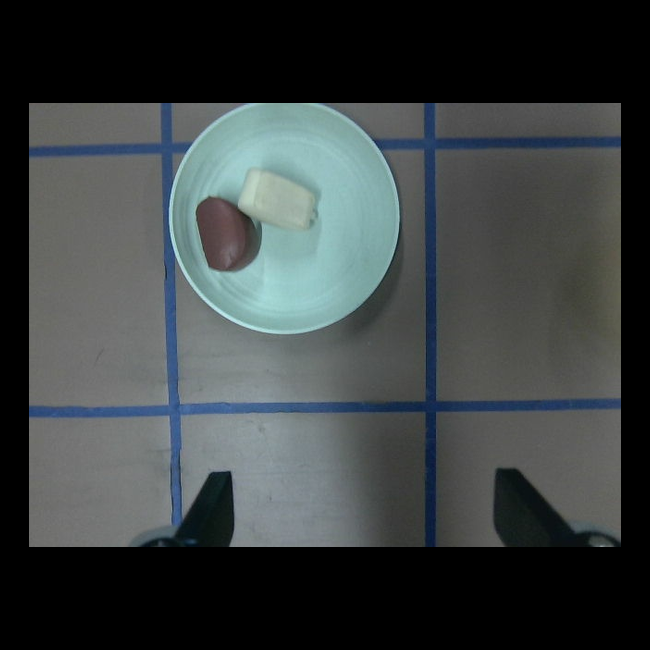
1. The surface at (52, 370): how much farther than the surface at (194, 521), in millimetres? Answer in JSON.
{"value_mm": 291}
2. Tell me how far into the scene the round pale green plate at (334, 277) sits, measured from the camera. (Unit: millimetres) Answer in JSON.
{"value_mm": 394}
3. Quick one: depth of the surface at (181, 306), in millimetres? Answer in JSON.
{"value_mm": 401}
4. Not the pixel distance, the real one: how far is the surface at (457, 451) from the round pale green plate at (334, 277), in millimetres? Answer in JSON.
{"value_mm": 200}
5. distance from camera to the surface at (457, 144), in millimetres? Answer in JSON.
{"value_mm": 390}
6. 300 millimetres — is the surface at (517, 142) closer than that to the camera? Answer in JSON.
{"value": false}
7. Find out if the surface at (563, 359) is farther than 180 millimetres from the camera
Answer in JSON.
{"value": true}
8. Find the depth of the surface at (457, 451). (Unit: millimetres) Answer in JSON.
{"value_mm": 404}
